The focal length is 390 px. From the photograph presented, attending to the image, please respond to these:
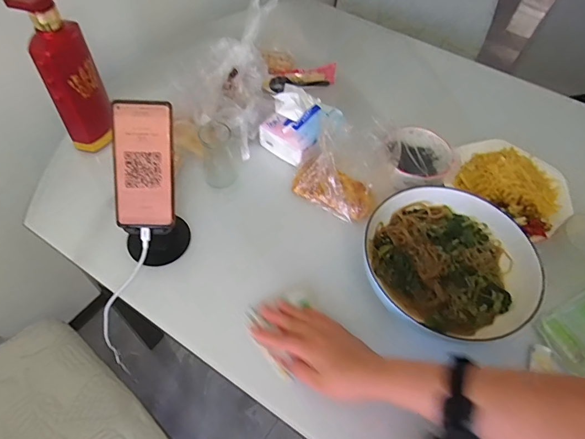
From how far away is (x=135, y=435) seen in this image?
0.692m

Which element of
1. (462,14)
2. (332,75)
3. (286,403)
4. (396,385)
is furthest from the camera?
(462,14)

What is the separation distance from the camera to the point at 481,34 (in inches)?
45.02

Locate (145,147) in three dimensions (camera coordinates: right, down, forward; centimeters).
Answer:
(-18.7, -9.1, 49.3)

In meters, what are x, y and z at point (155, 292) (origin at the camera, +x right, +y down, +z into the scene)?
(-0.202, 0.107, 0.571)

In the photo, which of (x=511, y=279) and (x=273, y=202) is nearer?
(x=511, y=279)

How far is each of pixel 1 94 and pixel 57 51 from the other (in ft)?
2.344

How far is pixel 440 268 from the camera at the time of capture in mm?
557

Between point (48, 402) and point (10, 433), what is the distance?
2.75 inches

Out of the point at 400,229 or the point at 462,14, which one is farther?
the point at 462,14

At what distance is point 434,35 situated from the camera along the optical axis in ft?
3.900

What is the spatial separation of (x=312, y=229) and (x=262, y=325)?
0.615ft

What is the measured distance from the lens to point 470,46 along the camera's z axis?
1165mm

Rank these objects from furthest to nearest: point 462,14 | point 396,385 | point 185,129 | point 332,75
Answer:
point 462,14 → point 332,75 → point 185,129 → point 396,385

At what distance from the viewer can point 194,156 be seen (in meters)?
0.664

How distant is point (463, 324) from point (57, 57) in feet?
2.178

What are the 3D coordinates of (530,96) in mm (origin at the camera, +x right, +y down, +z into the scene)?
(544, -281, 928)

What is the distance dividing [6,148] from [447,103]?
114.2cm

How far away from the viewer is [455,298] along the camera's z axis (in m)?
0.534

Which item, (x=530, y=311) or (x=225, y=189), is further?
(x=225, y=189)

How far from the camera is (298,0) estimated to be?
0.937 m

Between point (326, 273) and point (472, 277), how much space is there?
0.208m

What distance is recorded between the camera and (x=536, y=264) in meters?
0.538
